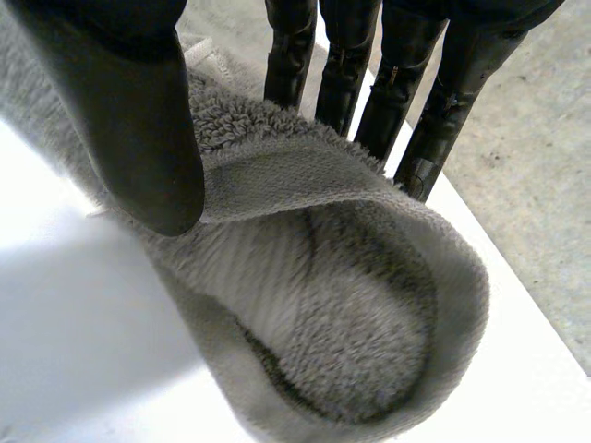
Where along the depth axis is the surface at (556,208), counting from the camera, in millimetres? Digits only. 518
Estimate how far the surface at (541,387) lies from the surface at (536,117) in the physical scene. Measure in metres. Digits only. 0.366
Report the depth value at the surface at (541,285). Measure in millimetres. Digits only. 538
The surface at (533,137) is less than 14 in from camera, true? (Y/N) N
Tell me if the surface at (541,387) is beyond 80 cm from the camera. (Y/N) N
